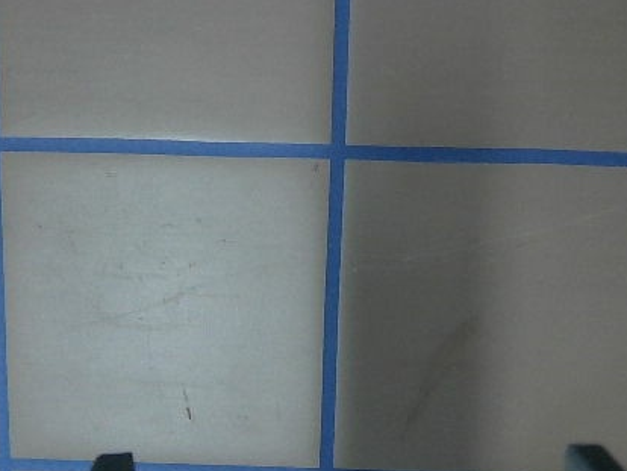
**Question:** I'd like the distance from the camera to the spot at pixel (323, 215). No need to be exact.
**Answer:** 49 centimeters from the camera.

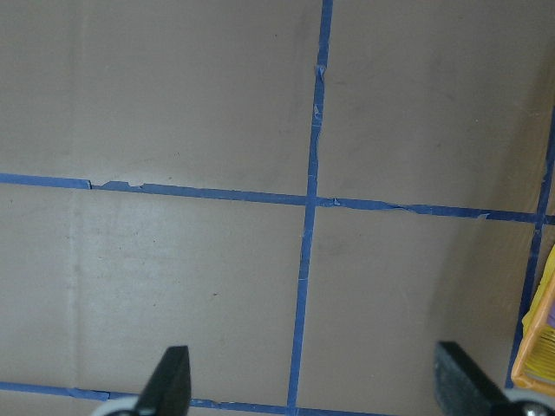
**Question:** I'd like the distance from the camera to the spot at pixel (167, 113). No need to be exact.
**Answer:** 40 centimeters from the camera.

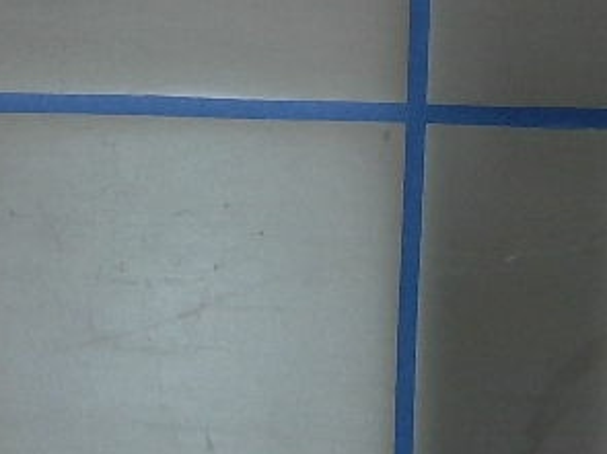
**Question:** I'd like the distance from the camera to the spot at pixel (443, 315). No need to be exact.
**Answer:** 49 centimeters from the camera.

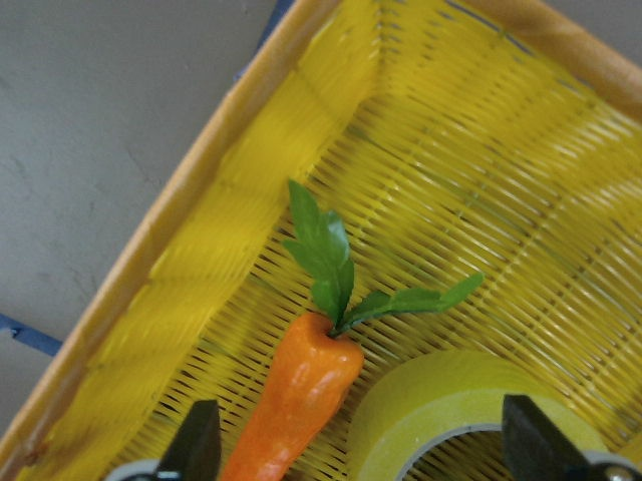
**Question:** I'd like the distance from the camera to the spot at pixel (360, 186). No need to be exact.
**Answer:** 22 centimeters from the camera.

